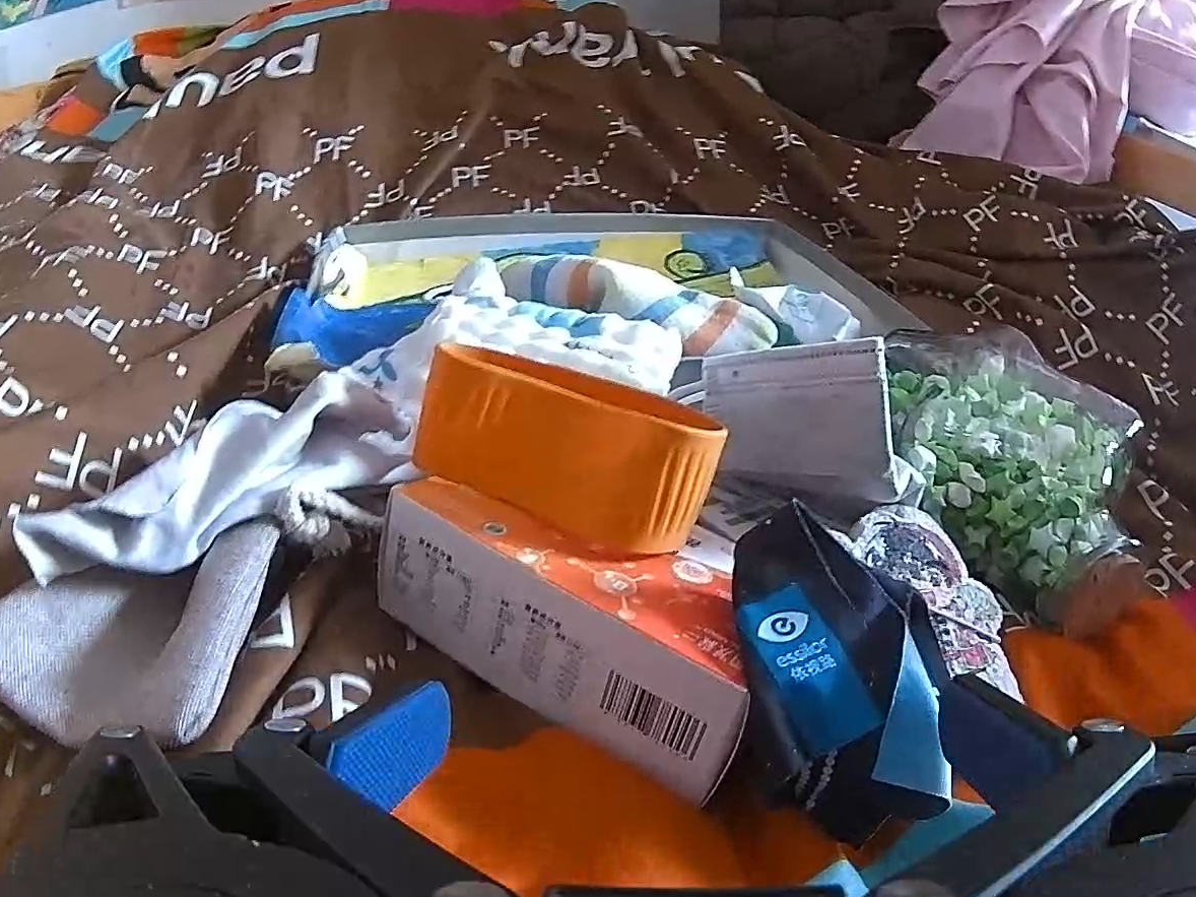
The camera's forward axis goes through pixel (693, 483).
x, y, z in millimetres of the orange cup relative to the camera (x forward, y left, z up)?
Answer:
(221, 38, 11)
so where's the grey pouch relative to the camera? x, y, z please, in millimetres, axes x forward, y left, z up.
Answer:
(168, 159, -32)
